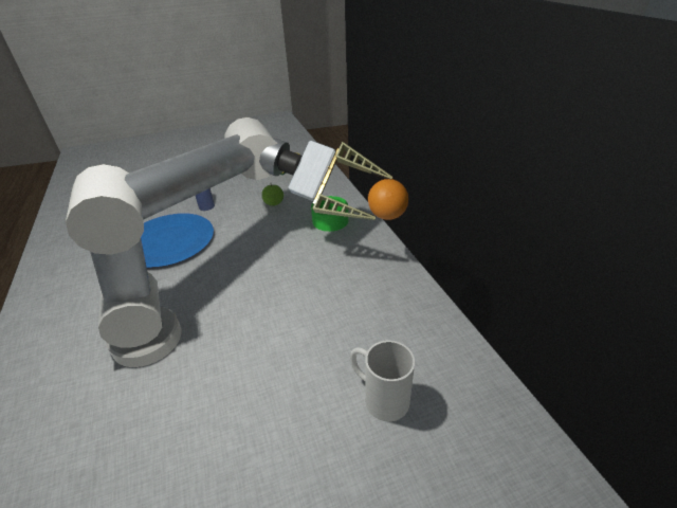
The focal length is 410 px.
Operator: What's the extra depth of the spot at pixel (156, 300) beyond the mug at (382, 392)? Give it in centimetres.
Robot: 12.9 cm.
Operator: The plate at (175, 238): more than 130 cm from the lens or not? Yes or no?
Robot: No.
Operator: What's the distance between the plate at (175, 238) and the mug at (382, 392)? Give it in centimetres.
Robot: 70.0 cm.
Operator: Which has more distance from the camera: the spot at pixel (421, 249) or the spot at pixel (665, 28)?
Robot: The spot at pixel (421, 249).
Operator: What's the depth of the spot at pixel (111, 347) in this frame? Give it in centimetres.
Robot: 73.5 cm.
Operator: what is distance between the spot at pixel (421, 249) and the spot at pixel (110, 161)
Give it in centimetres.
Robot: 115.2 cm.
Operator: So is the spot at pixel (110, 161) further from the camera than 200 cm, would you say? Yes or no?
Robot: No.
